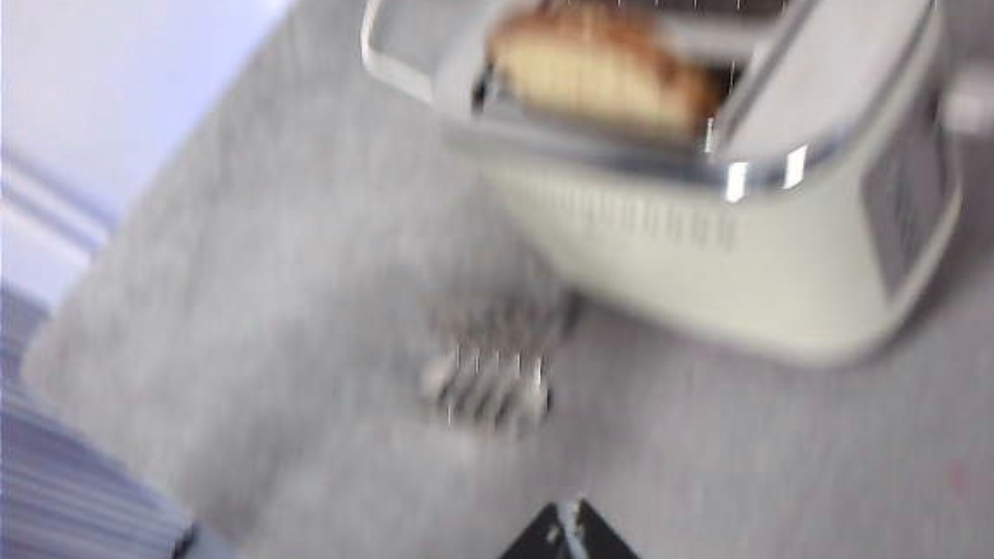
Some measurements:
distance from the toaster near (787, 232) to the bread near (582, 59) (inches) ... 4.4
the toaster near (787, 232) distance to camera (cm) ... 32.8
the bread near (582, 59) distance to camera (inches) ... 13.0
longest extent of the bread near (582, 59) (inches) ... 4.2
